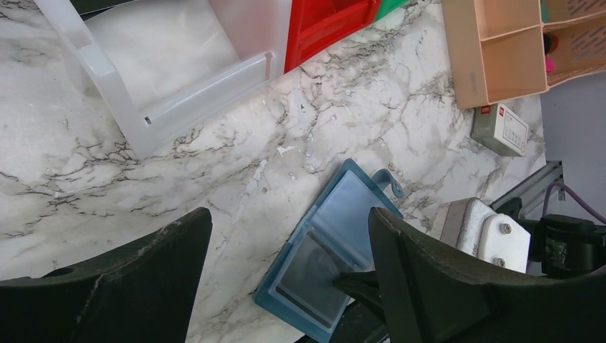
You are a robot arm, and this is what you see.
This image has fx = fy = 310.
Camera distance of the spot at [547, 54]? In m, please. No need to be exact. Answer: Approximately 0.54 metres
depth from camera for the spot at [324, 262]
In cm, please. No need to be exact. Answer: Approximately 30 centimetres
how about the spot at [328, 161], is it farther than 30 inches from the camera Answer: Nope
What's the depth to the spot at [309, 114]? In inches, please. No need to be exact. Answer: Approximately 11 inches
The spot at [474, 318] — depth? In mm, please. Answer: Approximately 60 millimetres
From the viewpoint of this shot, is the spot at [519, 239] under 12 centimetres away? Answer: Nope
